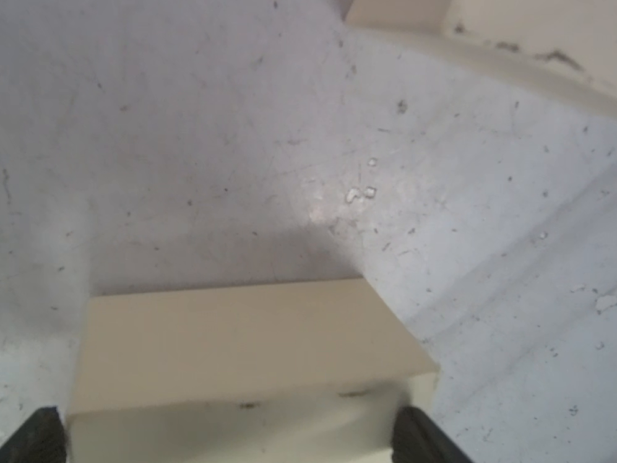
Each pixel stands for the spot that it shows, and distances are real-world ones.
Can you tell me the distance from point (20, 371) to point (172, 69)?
8.7 centimetres

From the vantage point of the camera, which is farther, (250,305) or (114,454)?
(250,305)

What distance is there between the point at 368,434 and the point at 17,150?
0.10 metres

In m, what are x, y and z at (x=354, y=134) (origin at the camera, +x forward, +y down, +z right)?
(0.107, -0.023, 0.011)

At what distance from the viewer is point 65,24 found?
2.84 inches

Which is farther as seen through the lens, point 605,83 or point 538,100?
point 538,100

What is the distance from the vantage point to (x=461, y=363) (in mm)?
159

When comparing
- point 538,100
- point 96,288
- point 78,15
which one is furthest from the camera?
point 538,100

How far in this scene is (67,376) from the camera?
10.9cm

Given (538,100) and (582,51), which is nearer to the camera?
(582,51)

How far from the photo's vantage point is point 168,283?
0.352 ft

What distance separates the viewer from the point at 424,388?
0.10 m

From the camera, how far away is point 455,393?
0.17 metres

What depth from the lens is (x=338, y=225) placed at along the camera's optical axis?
11.8cm

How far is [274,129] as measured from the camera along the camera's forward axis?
99 mm

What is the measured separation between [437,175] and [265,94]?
0.05 meters

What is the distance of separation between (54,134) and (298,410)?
7.5cm

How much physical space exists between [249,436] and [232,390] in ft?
0.04

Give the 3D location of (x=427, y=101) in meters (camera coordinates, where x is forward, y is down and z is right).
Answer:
(0.111, -0.031, 0.028)

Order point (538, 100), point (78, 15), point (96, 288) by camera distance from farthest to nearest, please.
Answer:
point (538, 100) > point (96, 288) > point (78, 15)

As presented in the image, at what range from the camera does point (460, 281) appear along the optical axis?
0.466 feet

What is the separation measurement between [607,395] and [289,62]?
0.18 m

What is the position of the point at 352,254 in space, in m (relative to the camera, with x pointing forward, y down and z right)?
(0.124, 0.005, 0.011)
